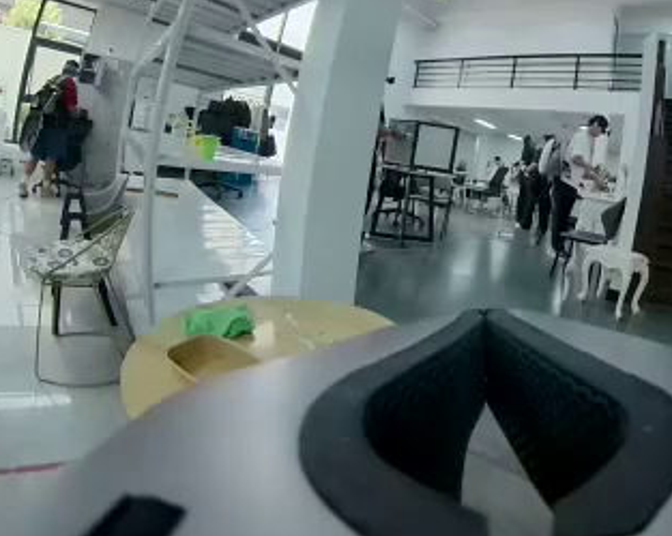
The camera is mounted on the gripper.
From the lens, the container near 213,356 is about 71.5 centimeters away.
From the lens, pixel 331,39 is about 99.0 centimeters away.
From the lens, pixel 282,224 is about 131.4 centimeters away.
